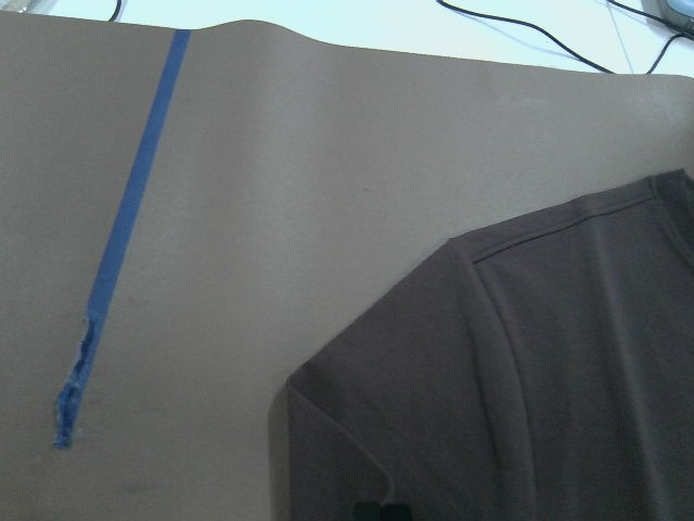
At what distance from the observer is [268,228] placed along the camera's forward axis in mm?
261

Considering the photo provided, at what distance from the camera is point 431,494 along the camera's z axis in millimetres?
207

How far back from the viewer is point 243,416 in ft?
0.705

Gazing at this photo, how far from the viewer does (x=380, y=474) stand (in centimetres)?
20.7

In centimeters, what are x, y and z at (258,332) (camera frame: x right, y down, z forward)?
(-4.1, 3.2, 23.3)

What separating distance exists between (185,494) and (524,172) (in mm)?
243

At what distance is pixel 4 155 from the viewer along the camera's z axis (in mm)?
266

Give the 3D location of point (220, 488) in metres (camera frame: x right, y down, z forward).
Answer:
(-0.051, 0.090, 0.201)

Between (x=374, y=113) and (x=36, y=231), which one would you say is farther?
(x=374, y=113)

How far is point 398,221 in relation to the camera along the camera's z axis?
0.271 meters

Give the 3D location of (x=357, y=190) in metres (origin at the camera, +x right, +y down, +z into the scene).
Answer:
(0.005, -0.040, 0.278)

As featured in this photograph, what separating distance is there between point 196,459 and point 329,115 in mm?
201

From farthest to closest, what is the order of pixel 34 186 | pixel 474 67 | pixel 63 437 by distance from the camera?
pixel 474 67, pixel 34 186, pixel 63 437

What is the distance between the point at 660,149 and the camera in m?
0.318

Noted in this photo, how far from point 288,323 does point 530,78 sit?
0.236 metres

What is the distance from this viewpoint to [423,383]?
22.9 cm

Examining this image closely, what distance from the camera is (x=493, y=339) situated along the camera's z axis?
9.52 inches

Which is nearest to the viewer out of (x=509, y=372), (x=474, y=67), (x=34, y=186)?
(x=509, y=372)

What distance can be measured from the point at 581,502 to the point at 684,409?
7.1 centimetres

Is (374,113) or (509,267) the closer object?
(509,267)

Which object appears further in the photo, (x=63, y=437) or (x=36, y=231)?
(x=36, y=231)

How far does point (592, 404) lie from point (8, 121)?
0.336m

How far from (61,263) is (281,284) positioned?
10.5 cm
